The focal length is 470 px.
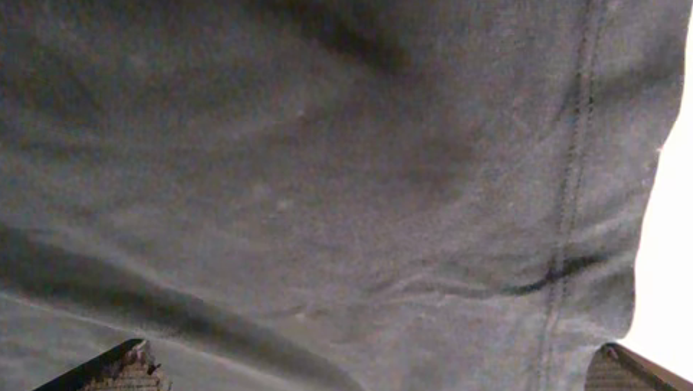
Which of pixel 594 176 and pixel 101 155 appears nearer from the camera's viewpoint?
pixel 594 176

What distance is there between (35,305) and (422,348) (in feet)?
0.475

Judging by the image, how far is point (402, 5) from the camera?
0.358 feet

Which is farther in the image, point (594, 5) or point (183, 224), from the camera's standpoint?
point (183, 224)

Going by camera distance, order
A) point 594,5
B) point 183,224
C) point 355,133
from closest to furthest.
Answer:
point 594,5 → point 355,133 → point 183,224

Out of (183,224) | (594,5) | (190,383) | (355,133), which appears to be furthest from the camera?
(190,383)

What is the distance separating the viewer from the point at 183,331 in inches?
6.91

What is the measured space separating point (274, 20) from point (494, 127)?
0.062 m

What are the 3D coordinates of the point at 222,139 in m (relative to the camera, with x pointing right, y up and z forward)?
(-0.035, 0.016, 0.135)

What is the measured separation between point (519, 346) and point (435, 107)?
0.089 m

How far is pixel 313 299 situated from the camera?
0.159 m

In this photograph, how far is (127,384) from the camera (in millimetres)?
86

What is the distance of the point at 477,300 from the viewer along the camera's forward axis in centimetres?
14.8

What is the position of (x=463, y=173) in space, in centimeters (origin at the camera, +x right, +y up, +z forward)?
(3.3, 0.6, 12.9)

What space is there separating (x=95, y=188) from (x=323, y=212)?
73 millimetres

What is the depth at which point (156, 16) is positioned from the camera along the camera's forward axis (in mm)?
120

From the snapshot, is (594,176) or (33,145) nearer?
(594,176)

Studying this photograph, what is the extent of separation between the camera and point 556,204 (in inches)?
5.01

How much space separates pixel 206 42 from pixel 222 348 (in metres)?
0.112

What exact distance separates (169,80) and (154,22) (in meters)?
0.015

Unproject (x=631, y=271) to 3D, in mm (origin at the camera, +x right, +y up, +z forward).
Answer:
(86, -23, 135)

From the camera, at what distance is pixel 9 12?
12.7cm

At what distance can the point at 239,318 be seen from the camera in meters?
0.169
